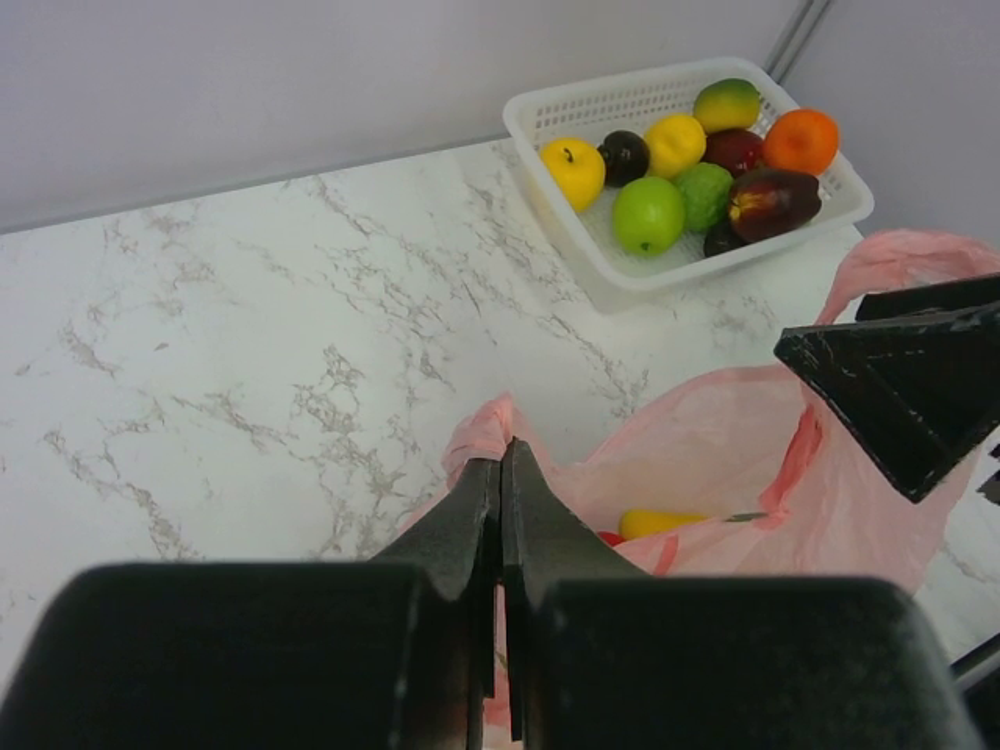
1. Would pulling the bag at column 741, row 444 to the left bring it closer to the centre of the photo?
Yes.
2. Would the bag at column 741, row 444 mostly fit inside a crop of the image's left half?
No.
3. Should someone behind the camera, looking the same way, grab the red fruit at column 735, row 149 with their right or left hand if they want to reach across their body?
Left.
